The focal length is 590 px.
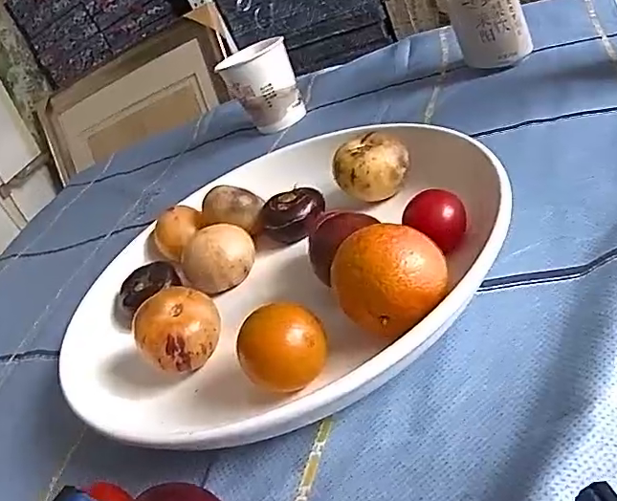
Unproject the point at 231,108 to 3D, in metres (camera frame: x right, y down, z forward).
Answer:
(-0.093, -0.174, 0.703)

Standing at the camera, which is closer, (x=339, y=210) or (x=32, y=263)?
(x=339, y=210)

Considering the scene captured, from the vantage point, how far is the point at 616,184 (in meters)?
0.284

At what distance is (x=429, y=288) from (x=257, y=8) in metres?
1.342

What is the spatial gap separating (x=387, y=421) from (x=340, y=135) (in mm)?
226

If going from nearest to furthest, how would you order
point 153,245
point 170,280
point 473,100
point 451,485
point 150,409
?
point 451,485 → point 150,409 → point 170,280 → point 153,245 → point 473,100

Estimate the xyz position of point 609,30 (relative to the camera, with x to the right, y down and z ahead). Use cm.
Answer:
(27.6, -21.6, 47.6)

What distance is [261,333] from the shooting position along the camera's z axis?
0.232 metres

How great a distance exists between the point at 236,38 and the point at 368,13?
345mm

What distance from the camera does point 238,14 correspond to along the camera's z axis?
55.80 inches

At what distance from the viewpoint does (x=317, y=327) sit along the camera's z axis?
0.237 metres

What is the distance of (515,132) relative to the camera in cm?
37.5

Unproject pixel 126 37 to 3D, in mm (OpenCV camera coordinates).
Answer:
(-521, -621, 1567)

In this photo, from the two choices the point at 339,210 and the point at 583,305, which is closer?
the point at 583,305

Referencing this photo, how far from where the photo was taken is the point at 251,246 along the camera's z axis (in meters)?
0.341

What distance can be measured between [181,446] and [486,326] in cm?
13.5

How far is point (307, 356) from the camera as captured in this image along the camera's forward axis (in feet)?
0.754

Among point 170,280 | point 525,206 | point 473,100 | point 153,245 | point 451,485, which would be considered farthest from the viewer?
point 473,100

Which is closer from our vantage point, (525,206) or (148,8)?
(525,206)

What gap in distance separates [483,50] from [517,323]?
1.055 ft

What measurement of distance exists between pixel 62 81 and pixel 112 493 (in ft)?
5.745

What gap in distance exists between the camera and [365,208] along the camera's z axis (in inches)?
13.95

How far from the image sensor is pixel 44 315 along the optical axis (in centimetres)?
47.2
